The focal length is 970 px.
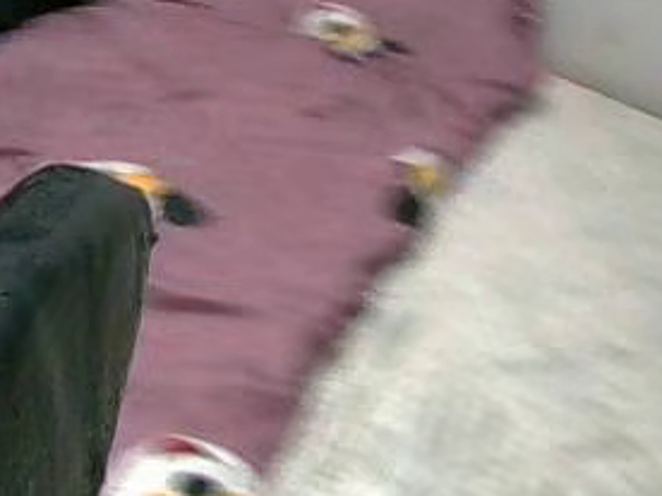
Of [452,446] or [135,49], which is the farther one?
[135,49]

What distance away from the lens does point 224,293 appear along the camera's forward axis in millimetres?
710

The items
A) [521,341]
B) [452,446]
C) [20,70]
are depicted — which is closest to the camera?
[452,446]

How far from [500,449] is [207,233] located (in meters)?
0.277

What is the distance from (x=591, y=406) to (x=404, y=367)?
0.151 metres

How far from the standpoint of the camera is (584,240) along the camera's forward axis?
0.965 metres

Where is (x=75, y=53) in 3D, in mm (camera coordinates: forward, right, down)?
(964, -249, -191)

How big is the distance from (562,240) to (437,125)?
0.597 feet

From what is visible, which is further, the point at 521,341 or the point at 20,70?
the point at 20,70

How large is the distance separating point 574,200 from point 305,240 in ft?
1.212

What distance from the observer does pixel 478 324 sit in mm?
807

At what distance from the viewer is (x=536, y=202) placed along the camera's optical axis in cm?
100.5

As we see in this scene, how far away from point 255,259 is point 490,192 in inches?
13.05

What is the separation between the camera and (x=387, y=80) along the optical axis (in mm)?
1094

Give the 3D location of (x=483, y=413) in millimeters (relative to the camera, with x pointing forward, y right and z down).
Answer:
(718, 112, 119)

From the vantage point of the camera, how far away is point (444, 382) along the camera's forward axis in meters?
0.735

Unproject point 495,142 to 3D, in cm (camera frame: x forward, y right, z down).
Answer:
(110.5, 19.0, -12.1)

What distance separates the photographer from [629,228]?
3.329 feet

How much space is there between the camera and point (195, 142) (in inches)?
34.95

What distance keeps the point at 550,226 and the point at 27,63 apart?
1.749 ft

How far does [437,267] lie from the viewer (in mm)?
863

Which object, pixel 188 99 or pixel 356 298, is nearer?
pixel 356 298

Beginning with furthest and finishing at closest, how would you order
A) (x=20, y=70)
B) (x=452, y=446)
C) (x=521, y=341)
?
(x=20, y=70), (x=521, y=341), (x=452, y=446)
